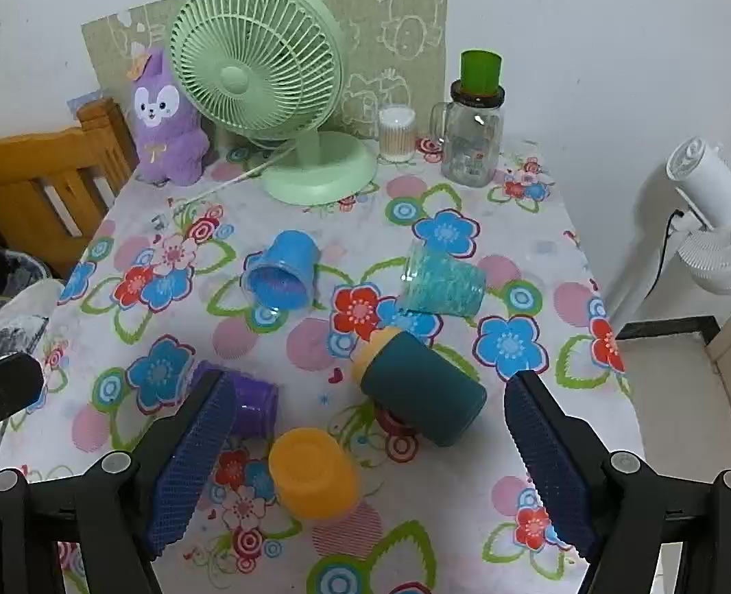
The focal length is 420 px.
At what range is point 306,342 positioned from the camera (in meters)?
0.437

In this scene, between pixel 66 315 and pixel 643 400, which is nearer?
pixel 66 315

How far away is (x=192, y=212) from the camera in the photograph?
0.582m

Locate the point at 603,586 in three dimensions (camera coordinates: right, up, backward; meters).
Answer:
(0.038, -0.048, -0.048)

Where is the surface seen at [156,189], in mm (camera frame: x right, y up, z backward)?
(-350, 173, -626)

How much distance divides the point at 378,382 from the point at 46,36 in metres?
0.789

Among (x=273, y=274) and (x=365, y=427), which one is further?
(x=273, y=274)

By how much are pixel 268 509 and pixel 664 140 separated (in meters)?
0.873

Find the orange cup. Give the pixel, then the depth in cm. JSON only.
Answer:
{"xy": [313, 473], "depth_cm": 27.6}

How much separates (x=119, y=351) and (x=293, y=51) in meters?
0.384

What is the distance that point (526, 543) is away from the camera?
295 mm

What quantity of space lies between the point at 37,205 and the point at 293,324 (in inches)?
30.89

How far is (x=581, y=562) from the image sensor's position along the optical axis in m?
0.276

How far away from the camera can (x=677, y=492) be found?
65 mm

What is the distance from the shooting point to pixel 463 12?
1.633 ft

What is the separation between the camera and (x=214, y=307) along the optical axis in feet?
1.546

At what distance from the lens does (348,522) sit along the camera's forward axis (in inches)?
12.69

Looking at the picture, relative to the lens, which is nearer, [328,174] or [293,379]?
[293,379]
